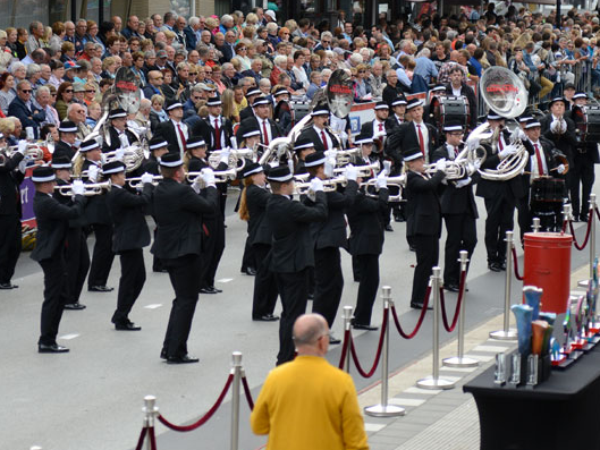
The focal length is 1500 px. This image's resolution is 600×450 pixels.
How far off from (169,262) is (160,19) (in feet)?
48.4

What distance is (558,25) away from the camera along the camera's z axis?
40.8 m

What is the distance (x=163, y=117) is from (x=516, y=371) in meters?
11.5

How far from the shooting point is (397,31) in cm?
3557

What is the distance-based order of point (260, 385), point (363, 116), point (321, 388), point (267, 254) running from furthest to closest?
1. point (363, 116)
2. point (267, 254)
3. point (260, 385)
4. point (321, 388)

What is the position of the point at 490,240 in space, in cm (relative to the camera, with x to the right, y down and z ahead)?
(245, 20, 1938)

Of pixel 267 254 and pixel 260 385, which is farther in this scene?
pixel 267 254

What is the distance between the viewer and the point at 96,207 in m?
17.0

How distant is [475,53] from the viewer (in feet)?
102

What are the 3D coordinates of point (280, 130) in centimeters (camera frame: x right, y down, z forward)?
(-28, -135, 2155)

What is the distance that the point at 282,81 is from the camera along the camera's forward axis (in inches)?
1016

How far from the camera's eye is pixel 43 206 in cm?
1507

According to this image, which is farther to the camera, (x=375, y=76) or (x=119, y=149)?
(x=375, y=76)

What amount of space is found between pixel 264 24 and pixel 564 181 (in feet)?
46.9

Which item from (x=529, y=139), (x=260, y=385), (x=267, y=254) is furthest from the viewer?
(x=529, y=139)

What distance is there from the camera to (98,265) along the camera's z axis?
59.3 ft

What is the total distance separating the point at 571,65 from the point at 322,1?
8.94 meters

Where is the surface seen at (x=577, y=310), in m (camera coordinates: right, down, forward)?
(2.19, 0.67, 11.86)

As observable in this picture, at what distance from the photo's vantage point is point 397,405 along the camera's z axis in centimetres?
1323

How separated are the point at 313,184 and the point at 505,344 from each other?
9.48 ft

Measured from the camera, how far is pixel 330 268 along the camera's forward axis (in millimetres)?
15067

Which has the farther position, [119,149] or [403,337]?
[119,149]

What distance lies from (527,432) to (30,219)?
11.0m
